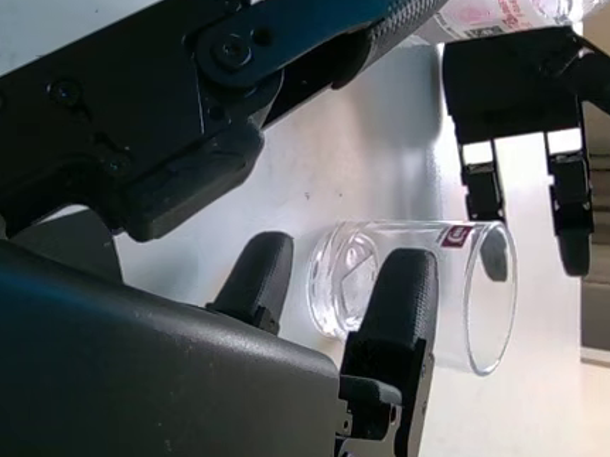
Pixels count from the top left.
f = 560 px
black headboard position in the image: not in frame
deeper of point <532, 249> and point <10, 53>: point <532, 249>
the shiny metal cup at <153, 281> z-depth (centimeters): not in frame
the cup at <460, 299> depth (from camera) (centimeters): 22
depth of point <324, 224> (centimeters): 26
